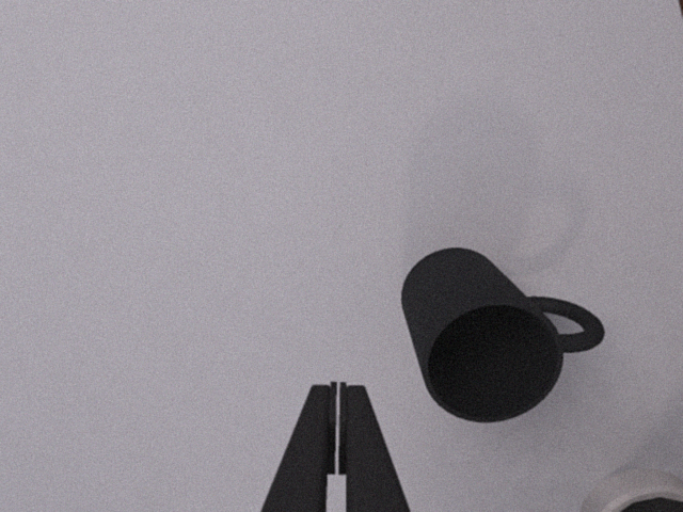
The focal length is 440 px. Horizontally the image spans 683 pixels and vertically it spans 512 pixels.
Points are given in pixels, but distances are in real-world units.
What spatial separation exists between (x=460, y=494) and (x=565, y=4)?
1.152ft

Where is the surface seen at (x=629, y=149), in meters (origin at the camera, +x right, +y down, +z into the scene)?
(0.177, -0.065, 0.270)

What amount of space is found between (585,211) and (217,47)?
24.9cm

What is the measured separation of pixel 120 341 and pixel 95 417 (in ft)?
0.232

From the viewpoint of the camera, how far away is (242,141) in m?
0.271

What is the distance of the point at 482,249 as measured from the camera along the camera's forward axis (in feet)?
0.953

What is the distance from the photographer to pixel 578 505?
35.5cm

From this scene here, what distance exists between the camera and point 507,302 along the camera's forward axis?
0.684 ft

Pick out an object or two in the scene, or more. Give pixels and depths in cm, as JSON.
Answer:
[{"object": "mug", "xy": [487, 341], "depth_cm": 29.0}]

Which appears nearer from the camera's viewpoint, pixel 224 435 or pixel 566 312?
pixel 566 312

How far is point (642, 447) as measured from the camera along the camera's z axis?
337 mm

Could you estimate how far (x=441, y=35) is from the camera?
252 mm

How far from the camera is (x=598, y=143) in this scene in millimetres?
269

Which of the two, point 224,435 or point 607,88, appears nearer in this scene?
point 607,88

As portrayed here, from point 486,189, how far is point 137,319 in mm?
253

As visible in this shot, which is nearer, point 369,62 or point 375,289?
point 369,62

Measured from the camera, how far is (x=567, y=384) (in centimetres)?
32.1

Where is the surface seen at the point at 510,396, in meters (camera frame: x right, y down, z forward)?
(0.092, 0.076, 0.238)
